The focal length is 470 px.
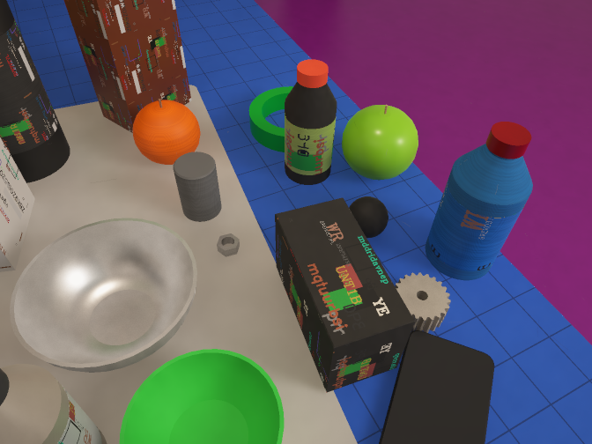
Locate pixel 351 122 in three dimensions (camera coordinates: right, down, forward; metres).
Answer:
(0.060, -0.106, 0.506)

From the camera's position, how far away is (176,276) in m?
0.420

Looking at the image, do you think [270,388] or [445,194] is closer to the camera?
[270,388]

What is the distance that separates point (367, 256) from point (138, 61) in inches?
13.93

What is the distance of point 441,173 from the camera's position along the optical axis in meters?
1.606

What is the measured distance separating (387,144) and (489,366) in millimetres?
230

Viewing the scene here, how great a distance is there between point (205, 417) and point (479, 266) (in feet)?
0.886

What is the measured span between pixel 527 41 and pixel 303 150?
221.8cm

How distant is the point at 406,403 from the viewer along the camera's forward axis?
0.360m

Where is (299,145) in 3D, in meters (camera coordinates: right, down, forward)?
(0.004, -0.079, 0.493)

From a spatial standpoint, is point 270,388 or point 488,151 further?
point 488,151

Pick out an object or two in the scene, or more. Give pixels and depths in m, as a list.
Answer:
- box (340,293): 0.345 m
- bottle (309,125): 0.471 m

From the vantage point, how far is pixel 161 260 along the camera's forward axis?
43.0 cm

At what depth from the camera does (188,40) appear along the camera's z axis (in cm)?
74.4

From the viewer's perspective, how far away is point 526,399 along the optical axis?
1.220 ft

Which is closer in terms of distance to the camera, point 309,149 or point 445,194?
point 445,194

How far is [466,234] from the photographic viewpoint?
405 mm

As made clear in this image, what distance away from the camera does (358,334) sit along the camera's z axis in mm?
323
